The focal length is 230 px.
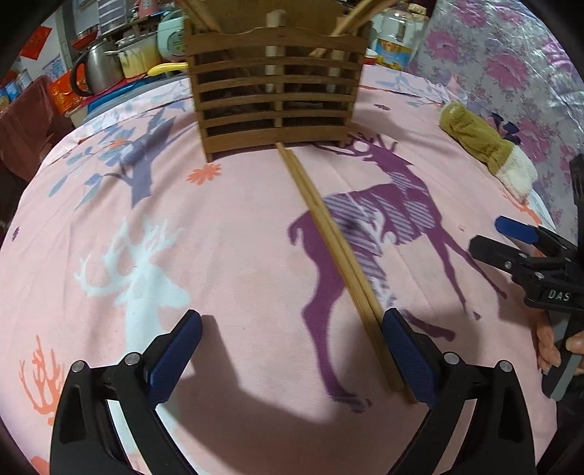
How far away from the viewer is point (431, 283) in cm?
13.2

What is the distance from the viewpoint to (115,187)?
0.158 meters

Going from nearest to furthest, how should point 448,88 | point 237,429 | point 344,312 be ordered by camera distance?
point 237,429
point 344,312
point 448,88

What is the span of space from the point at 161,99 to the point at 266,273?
35.4cm

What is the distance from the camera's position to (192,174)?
17.0cm

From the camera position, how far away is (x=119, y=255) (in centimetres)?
12.4

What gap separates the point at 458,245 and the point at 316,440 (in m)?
0.175

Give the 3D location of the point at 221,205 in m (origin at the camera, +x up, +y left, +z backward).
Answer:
(0.031, 0.051, -0.153)

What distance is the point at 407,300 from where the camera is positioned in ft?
0.411

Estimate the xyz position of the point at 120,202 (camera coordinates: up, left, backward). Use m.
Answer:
(0.040, 0.150, -0.150)

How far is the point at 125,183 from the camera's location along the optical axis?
16.2 centimetres

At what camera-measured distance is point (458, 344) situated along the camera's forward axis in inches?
4.33

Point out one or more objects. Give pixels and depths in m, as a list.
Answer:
- slatted wooden utensil holder (276,88): 0.146 m

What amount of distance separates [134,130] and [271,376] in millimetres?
326

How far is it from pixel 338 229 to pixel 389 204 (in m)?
0.055

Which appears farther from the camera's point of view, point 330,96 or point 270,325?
point 330,96

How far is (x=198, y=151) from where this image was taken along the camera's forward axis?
190 mm

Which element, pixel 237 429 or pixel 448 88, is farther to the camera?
pixel 448 88
